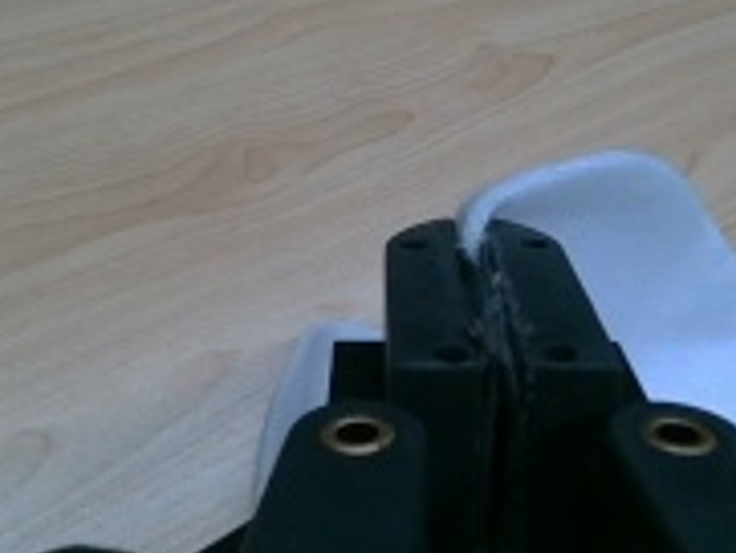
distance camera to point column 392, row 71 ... 0.314 m
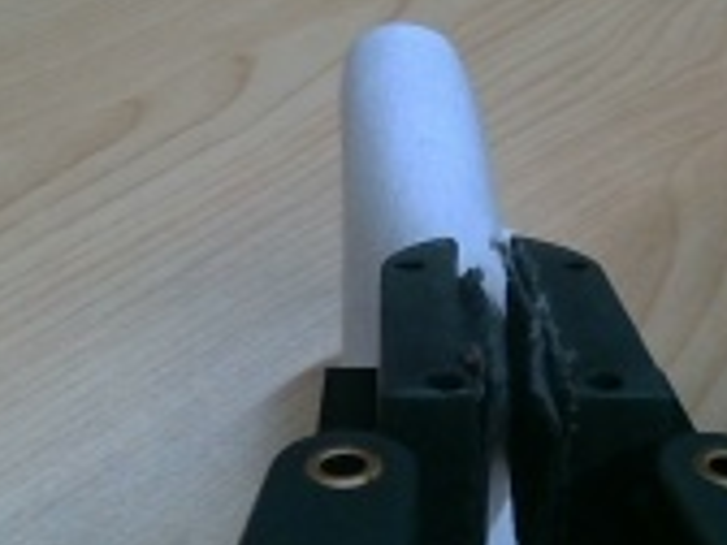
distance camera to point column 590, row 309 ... 0.086 m
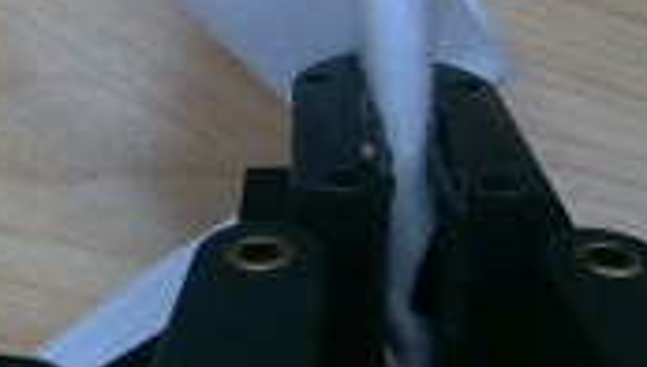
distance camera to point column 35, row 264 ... 0.153 m
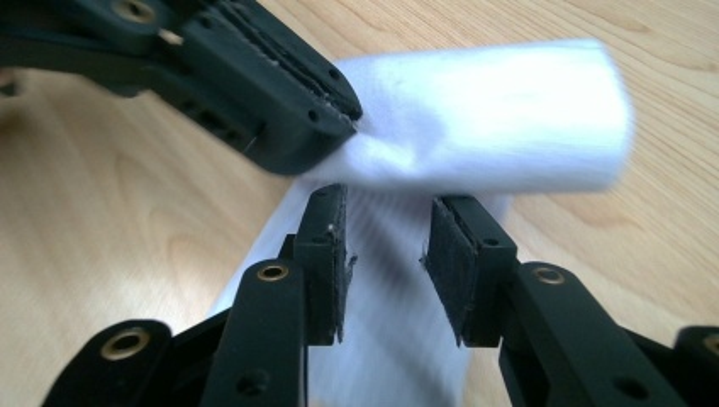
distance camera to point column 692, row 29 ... 0.176 m
